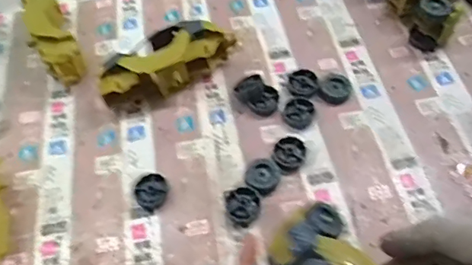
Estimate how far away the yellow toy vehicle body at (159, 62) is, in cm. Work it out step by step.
Edge pixels: (102, 95), (224, 31)
True size: about 16.7 cm
Size in pixels = sqrt((224 - 102)^2 + (95 - 31)^2) = 138 px
Focal length: about 500 px
Distance = focal length * true size / size in pixels = 500 * 16.7 / 138 = 60.5 cm
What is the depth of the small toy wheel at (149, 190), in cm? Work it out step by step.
Edge pixels: (151, 173), (151, 212)
True size: about 4.2 cm
Size in pixels = 212 - 173 = 39 px
Distance = focal length * true size / size in pixels = 500 * 4.2 / 39 = 53.8 cm
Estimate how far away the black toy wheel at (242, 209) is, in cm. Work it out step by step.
Edge pixels: (242, 186), (242, 227)
True size: about 4.3 cm
Size in pixels = 227 - 186 = 41 px
Distance = focal length * true size / size in pixels = 500 * 4.3 / 41 = 52.4 cm
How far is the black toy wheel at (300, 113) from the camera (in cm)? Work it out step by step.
Edge pixels: (281, 113), (315, 113)
True size: about 3.9 cm
Size in pixels = 315 - 281 = 34 px
Distance = focal length * true size / size in pixels = 500 * 3.9 / 34 = 57.4 cm
